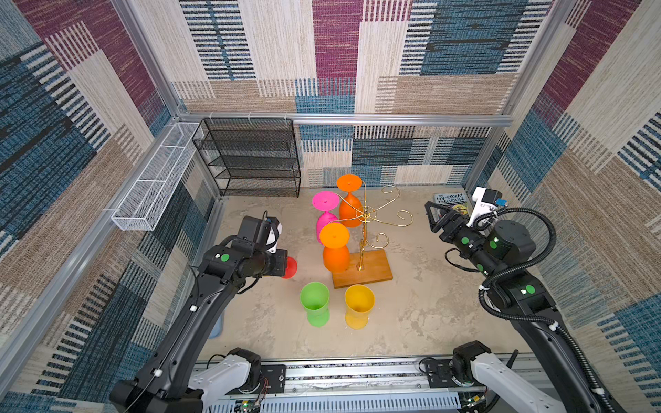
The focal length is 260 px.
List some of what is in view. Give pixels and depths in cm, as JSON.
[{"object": "green plastic wine glass", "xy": [315, 296], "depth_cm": 79.3}, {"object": "yellow plastic wine glass", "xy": [359, 299], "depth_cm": 79.2}, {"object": "white mesh basket", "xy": [142, 205], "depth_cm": 72.0}, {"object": "blue sponge pad", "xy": [216, 332], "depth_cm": 80.9}, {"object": "aluminium base rail", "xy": [309, 387], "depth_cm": 73.9}, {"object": "black wire shelf", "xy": [247, 157], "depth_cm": 112.5}]
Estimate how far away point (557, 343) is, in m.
0.42
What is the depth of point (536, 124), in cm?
84.7
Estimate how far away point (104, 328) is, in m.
0.65
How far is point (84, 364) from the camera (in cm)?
58.9
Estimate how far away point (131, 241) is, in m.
0.74
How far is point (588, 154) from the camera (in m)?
0.67
